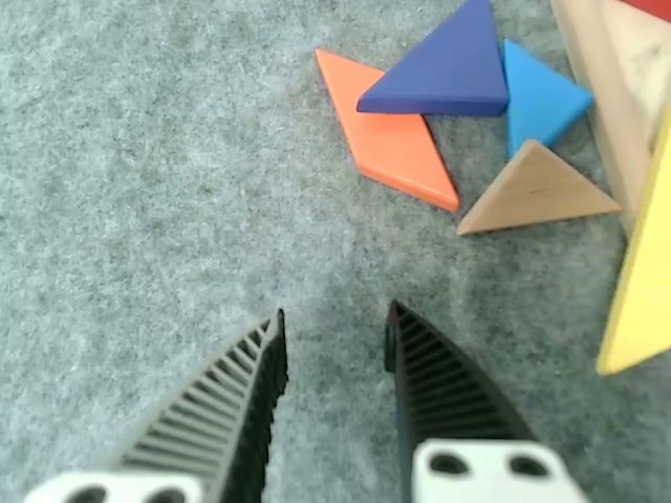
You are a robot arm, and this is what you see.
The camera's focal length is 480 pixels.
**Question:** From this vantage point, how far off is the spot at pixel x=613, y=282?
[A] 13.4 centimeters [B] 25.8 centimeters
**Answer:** A

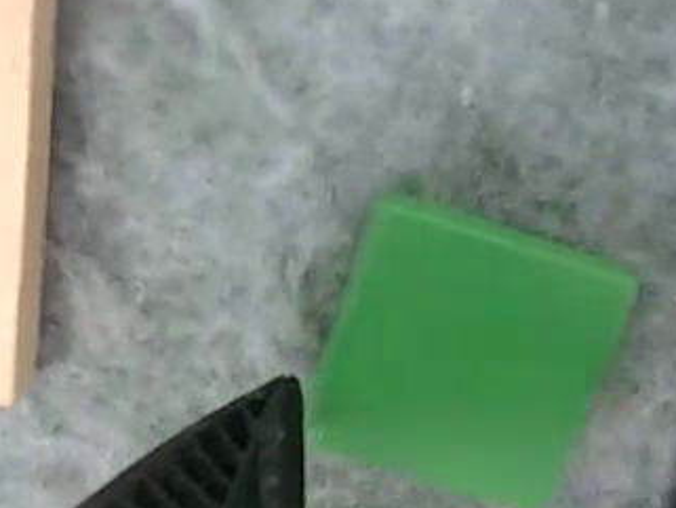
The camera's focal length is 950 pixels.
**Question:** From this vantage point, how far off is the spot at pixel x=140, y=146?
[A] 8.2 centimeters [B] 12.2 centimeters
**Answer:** B

